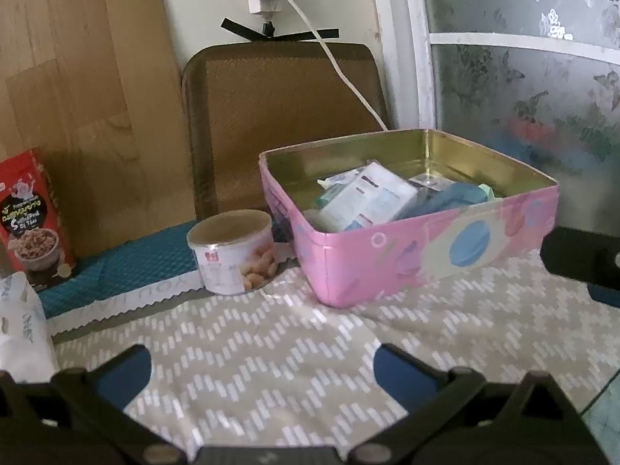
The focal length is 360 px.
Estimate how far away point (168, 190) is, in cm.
54.3
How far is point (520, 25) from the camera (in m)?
0.338
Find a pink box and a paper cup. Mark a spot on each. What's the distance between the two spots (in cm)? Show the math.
Pink box: pixel (353, 267), depth ≈ 26.5 cm
Paper cup: pixel (233, 245), depth ≈ 30.2 cm
Gap across the image ≈ 9.6 cm
Depth gap = 30.2 - 26.5 = 3.7 cm
Distance = sqrt(gap across the image^2 + depth gap^2) = sqrt(9.6^2 + 3.7^2) = 10.3 cm
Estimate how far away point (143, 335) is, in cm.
29.4
